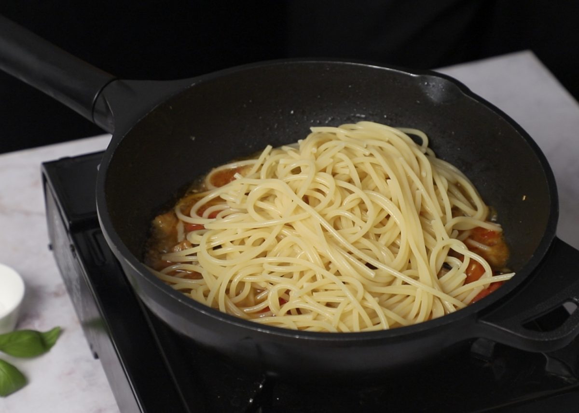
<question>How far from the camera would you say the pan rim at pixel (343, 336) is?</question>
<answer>56.7 cm.</answer>
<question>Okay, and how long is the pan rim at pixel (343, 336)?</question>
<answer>24.9 cm.</answer>
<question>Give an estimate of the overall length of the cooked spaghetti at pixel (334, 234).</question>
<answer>22.8 cm.</answer>
